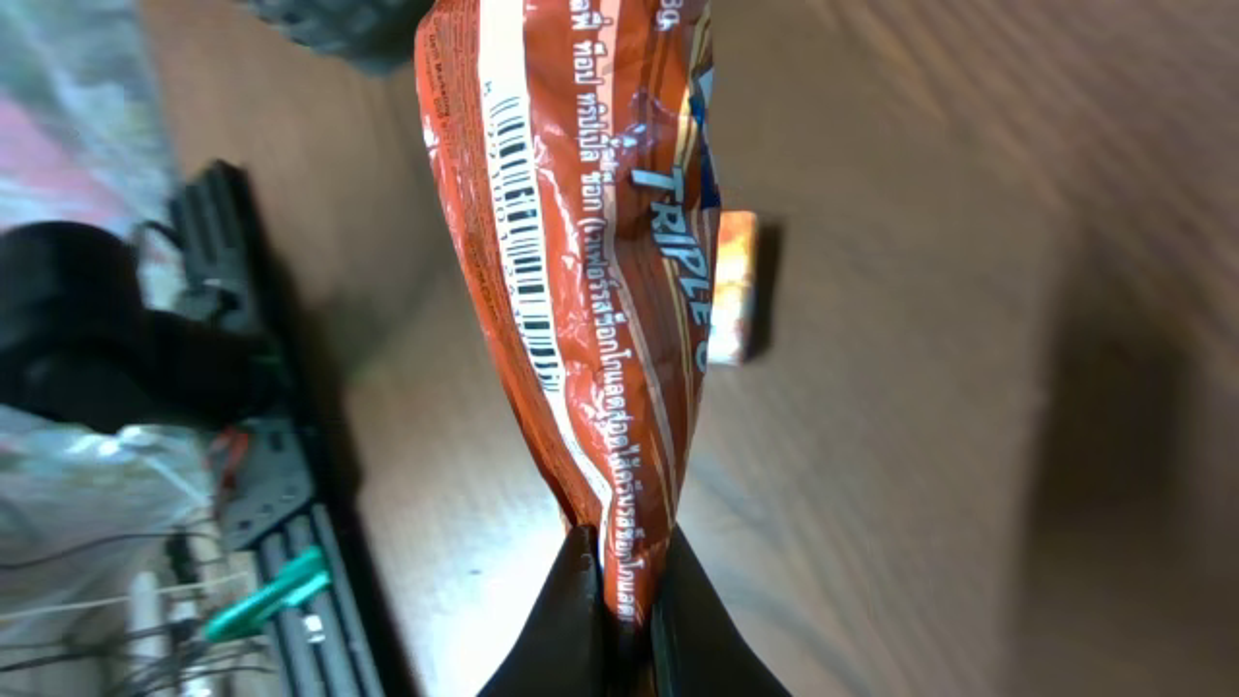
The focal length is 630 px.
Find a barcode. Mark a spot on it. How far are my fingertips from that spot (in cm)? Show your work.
Where the fingertips would meet: at (612, 576), depth ≈ 9.5 cm
Barcode: at (510, 138), depth ≈ 7.4 cm
Forward = object depth - fingertip depth = 7.4 - 9.5 = -2.1 cm
Right of the fingertips ≈ -1.2 cm
Down from the fingertips ≈ -5.9 cm
Straight-line distance = √(forward² + right² + down²) = √((-2.1)² + (-1.2)² + (-5.9)²) = 6.4 cm
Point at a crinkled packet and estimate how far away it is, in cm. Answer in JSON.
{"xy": [566, 80], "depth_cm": 6.9}
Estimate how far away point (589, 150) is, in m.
0.070
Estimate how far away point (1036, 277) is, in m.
0.276
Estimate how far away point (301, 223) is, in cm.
46.8
